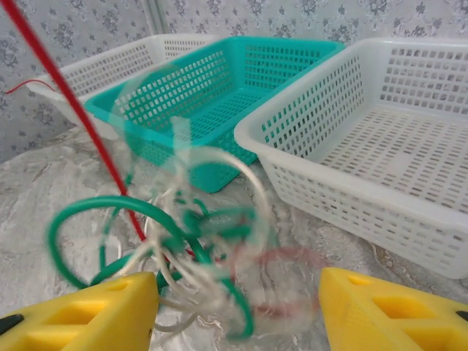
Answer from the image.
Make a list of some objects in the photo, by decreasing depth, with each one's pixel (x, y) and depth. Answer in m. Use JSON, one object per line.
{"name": "white plastic basket", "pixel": [88, 77], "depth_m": 0.654}
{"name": "teal plastic basket", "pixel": [200, 96], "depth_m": 0.564}
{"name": "white plastic basket", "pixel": [371, 142], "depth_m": 0.406}
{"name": "white cable", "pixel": [118, 245], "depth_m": 0.335}
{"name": "red cable", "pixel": [318, 261], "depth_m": 0.281}

